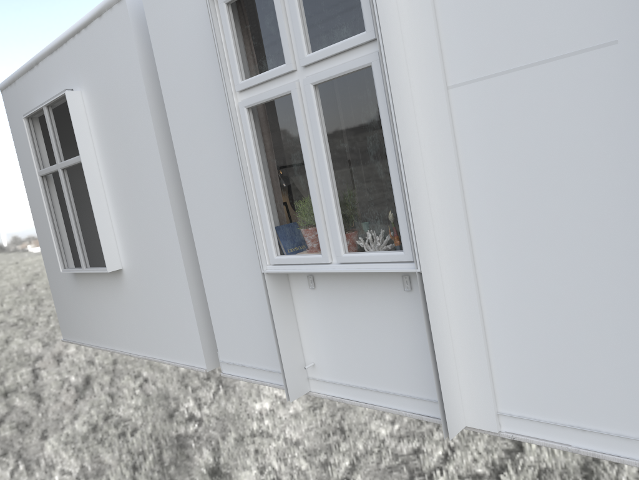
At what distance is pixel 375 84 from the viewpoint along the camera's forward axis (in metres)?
2.41

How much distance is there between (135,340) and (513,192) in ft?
12.3

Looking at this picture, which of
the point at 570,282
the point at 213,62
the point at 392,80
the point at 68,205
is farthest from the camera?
the point at 68,205

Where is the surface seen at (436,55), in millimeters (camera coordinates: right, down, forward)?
(487, -757, 2303)

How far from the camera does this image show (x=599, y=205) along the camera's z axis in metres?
2.02

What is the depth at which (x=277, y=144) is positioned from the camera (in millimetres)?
2948

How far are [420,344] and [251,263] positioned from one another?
1.27 metres

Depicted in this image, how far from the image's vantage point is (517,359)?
2.38m

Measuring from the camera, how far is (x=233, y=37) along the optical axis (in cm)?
299

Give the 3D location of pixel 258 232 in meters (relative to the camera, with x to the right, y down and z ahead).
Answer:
(-0.35, -0.03, 3.15)

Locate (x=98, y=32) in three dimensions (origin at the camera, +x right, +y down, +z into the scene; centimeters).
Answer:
(-168, -156, 420)

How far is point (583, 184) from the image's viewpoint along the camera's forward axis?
204 centimetres

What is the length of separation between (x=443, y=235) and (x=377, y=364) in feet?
2.87

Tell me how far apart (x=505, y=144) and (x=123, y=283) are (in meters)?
3.67

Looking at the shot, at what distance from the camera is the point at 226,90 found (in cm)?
305

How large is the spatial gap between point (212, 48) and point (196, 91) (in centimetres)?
32

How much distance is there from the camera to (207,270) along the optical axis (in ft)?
12.7

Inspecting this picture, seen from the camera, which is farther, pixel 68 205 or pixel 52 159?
pixel 52 159

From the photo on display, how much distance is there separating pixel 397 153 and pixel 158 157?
221 centimetres

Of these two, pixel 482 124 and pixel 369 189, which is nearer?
pixel 482 124

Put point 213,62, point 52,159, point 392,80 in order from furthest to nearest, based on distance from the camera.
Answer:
point 52,159
point 213,62
point 392,80

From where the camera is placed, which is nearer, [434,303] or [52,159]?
[434,303]

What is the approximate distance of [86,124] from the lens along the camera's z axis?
15.1ft
